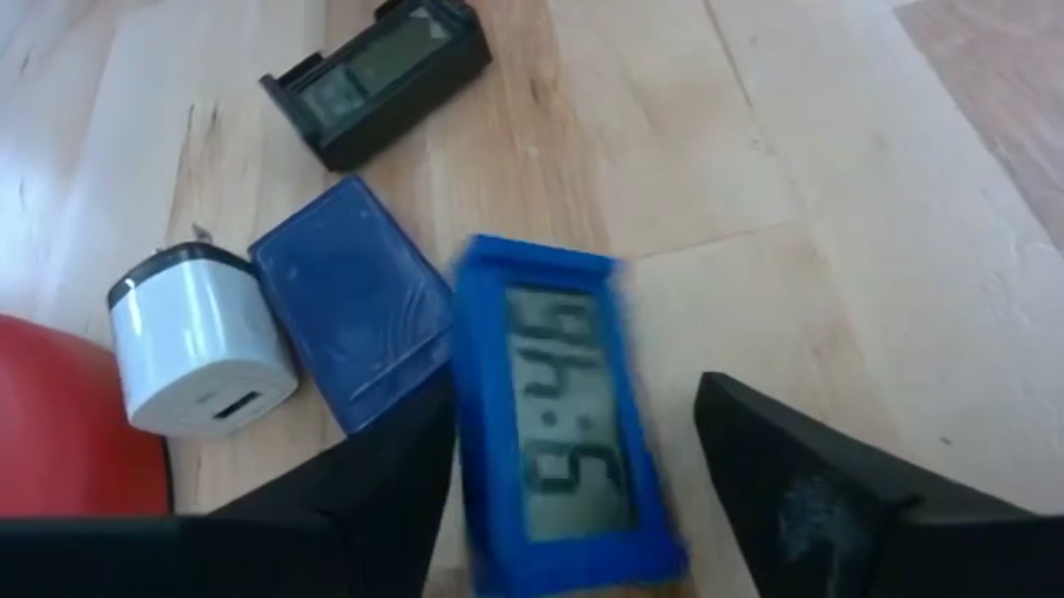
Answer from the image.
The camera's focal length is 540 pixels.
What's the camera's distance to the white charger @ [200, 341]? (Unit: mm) 110 millimetres
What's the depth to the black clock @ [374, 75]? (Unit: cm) 15.4 centimetres
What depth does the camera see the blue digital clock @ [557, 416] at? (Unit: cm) 9.6 centimetres
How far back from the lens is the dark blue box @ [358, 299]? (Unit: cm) 12.1 centimetres
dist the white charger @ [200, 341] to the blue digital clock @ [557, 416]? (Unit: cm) 7.5 centimetres
